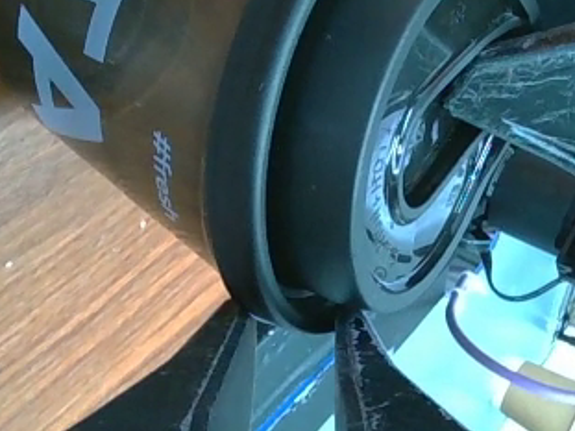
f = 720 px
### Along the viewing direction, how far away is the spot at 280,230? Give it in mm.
The distance from the camera to the spot at 280,230 is 120 mm.

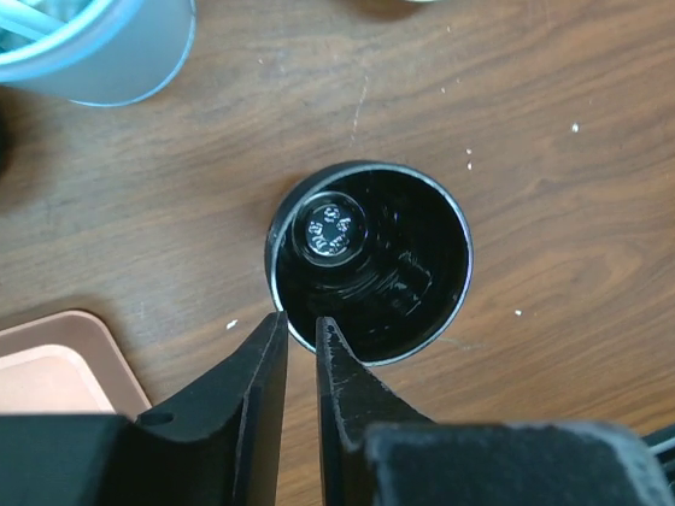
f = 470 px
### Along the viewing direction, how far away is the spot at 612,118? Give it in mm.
The distance from the camera to the spot at 612,118 is 340 mm.

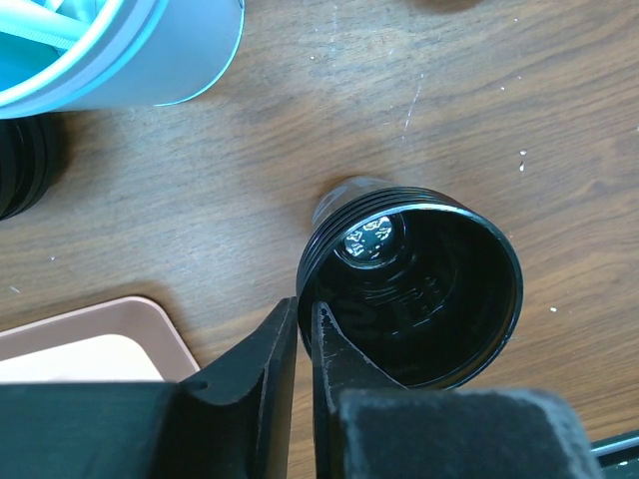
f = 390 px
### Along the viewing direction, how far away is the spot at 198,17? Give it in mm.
The distance from the camera to the spot at 198,17 is 129 mm.

